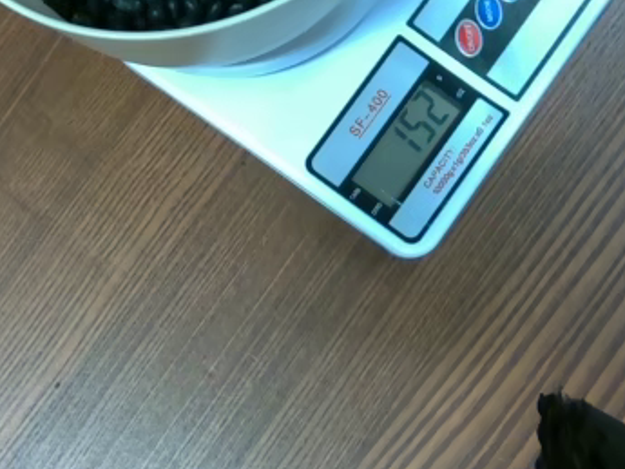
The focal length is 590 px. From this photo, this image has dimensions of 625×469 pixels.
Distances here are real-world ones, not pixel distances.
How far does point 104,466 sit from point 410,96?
20.3 centimetres

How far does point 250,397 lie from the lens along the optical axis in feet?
0.822

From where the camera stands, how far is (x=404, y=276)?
25.3 centimetres

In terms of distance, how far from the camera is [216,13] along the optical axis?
20.6 centimetres

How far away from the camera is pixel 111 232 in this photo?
0.860 feet

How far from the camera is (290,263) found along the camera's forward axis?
25.6 centimetres

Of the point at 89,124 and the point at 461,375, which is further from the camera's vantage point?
the point at 89,124

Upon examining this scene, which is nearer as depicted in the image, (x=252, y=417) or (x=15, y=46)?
(x=252, y=417)

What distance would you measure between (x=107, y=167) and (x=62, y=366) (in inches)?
3.61

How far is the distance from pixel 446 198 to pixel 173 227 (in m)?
0.119

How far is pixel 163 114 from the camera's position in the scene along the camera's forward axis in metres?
0.267

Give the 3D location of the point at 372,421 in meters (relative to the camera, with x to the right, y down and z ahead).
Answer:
(0.024, 0.077, 0.247)

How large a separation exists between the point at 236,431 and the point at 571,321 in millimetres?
146

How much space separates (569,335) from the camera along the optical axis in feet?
0.813

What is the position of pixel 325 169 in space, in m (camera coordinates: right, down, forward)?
(0.005, -0.026, 0.238)

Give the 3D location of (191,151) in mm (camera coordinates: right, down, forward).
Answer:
(-56, -38, 265)

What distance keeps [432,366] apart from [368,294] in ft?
0.129

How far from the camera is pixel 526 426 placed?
0.244m

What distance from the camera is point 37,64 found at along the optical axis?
10.78 inches
